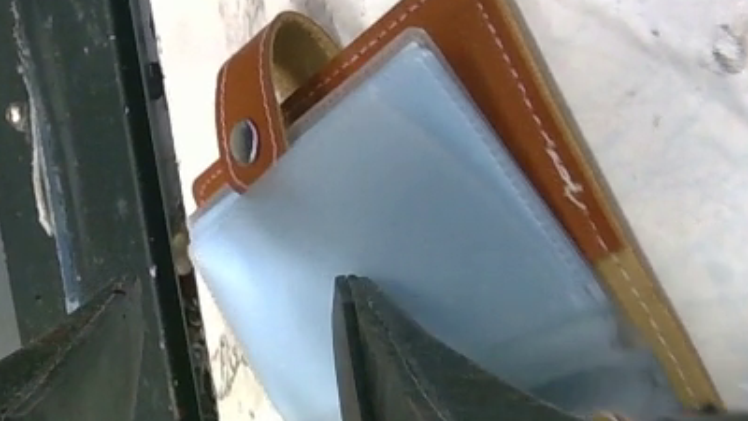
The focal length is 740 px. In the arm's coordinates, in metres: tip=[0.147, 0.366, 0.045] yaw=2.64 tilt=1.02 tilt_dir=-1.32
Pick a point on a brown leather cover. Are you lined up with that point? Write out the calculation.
Brown leather cover: pixel (460, 6)
Where the gripper would land if lowered vertically: (282, 282)
Gap right in the image ≈ 0.035 m
Gap up in the image ≈ 0.055 m
Image right, in the arm's axes = (cos(yaw), sin(yaw)) = (cos(2.64), sin(2.64)) = (-0.877, 0.481)
Image up, in the arm's axes = (-sin(yaw), cos(yaw)) = (-0.481, -0.877)
Move = gap right · image right + gap up · image up = 0.035 · (-0.877, 0.481) + 0.055 · (-0.481, -0.877) = (-0.057, -0.031) m
Goal = tip + move = (0.147, 0.366) + (-0.057, -0.031) = (0.090, 0.335) m
Distance to move = √((-0.057)² + (-0.031)²) = 0.065 m
Lined up (within 0.02 m)? 0.065 ≥ 0.02, so no
